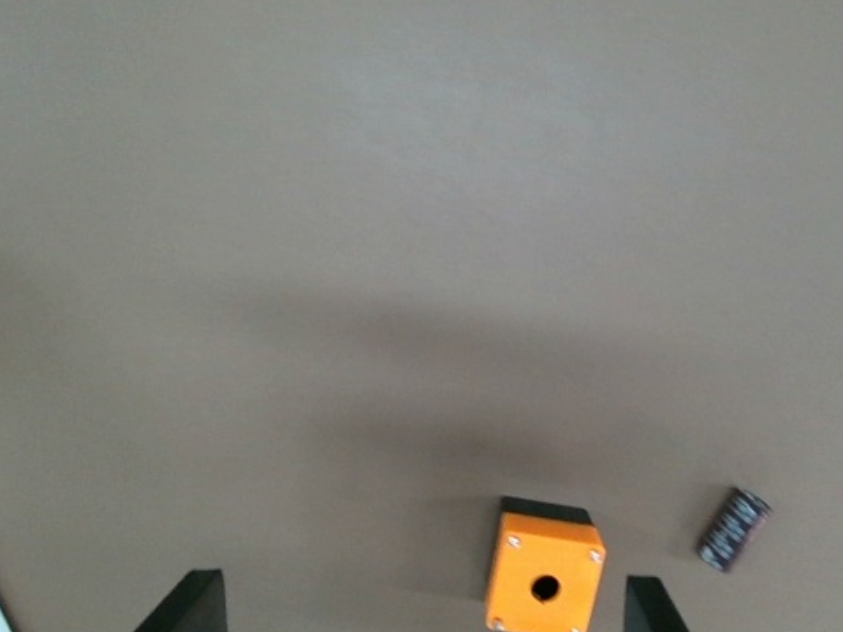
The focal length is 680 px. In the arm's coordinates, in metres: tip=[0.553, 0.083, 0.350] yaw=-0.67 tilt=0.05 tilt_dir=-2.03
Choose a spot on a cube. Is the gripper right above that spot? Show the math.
Cube: at (544, 576)
Spot straight below the gripper: (451, 345)
Gap right in the image ≈ 0.066 m
Gap up in the image ≈ -0.165 m
Image right, in the arm's axes = (cos(yaw), sin(yaw)) = (cos(-0.67), sin(-0.67)) = (0.784, -0.621)
Image up, in the arm's axes = (-sin(yaw), cos(yaw)) = (0.621, 0.784)
Move = gap right × image right + gap up × image up = 0.066 × (0.784, -0.621) + (-0.165) × (0.621, 0.784) = (-0.051, -0.170) m
Target = tip + move = (0.553, 0.083) + (-0.051, -0.170) = (0.502, -0.087) m
Length of the move = √((-0.051)² + (-0.170)²) = 0.177 m
Lined up (within 0.02 m)? 0.177 ≥ 0.02, so no
